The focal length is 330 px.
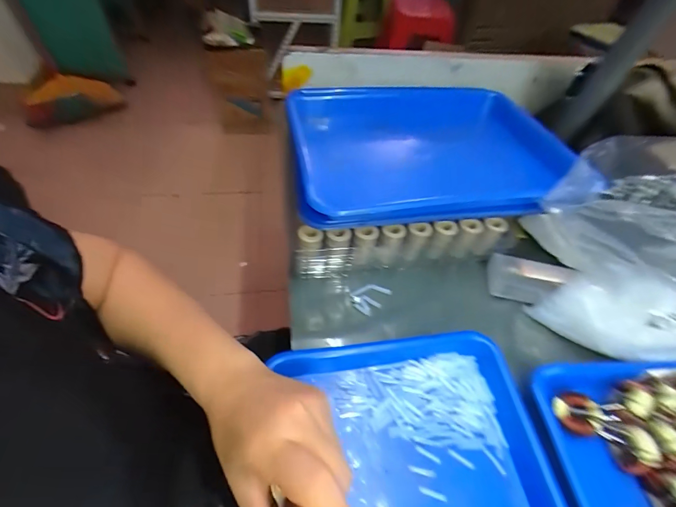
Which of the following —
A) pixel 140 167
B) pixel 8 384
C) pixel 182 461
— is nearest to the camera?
pixel 8 384

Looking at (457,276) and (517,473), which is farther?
(457,276)

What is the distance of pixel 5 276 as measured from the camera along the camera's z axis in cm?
20.7

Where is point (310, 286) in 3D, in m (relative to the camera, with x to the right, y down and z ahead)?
(-0.034, 0.040, 0.396)

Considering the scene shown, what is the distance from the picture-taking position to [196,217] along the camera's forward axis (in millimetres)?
1597

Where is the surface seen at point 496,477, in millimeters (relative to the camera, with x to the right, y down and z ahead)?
(146, 205, 299)

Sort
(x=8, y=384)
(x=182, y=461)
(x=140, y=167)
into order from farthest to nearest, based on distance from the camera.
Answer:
1. (x=140, y=167)
2. (x=182, y=461)
3. (x=8, y=384)

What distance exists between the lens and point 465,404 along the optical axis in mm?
328

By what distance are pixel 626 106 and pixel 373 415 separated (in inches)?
20.54

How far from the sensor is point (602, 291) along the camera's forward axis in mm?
349

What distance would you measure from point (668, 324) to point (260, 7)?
1.50 meters

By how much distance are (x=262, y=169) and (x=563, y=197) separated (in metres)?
1.32

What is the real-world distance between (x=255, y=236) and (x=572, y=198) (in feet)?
4.81

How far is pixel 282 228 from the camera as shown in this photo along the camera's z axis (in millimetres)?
1606

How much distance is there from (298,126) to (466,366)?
0.36 m

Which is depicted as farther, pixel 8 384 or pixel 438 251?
pixel 438 251

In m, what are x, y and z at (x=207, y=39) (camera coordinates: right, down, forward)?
(-0.500, -0.823, 1.256)

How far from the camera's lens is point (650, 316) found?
0.33 meters

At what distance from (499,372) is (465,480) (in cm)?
10.7

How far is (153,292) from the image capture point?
1.026ft

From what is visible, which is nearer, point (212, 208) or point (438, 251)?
point (438, 251)

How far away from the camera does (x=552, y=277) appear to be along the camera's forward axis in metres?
0.39

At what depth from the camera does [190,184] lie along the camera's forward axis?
151.8cm
